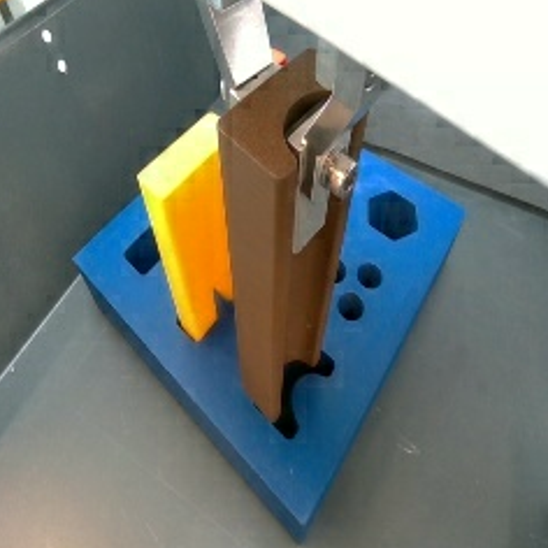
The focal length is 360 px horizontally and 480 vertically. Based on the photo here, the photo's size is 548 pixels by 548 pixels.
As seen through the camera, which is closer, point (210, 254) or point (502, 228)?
point (210, 254)

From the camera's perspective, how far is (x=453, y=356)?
0.968ft

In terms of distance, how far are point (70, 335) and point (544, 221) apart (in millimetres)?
453

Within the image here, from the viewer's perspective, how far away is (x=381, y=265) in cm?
27.6

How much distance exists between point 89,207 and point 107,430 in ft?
0.535

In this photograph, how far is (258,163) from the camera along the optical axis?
10.5 centimetres

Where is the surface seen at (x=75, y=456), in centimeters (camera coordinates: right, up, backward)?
(-14.6, -10.1, -25.9)

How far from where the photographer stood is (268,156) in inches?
4.17

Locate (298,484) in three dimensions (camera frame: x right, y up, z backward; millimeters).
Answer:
(14, -89, -203)

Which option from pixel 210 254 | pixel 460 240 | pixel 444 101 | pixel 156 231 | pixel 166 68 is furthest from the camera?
pixel 166 68

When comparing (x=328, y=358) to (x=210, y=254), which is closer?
(x=210, y=254)

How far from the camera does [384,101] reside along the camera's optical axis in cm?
40.3

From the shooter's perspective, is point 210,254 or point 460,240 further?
point 460,240

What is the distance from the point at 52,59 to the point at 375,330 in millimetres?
305

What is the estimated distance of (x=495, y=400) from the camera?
10.91 inches

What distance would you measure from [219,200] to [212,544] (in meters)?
0.166

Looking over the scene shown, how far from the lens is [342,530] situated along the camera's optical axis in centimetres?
23.7

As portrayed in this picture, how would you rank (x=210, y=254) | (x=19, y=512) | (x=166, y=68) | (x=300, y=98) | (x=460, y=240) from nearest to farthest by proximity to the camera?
(x=300, y=98)
(x=210, y=254)
(x=19, y=512)
(x=460, y=240)
(x=166, y=68)

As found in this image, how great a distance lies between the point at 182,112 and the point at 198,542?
341 mm

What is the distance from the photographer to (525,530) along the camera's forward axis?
0.776ft

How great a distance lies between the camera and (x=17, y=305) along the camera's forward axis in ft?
0.969

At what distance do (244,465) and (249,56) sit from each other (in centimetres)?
17.3

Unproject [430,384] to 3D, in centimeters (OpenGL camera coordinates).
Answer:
(12.2, -6.4, -28.4)
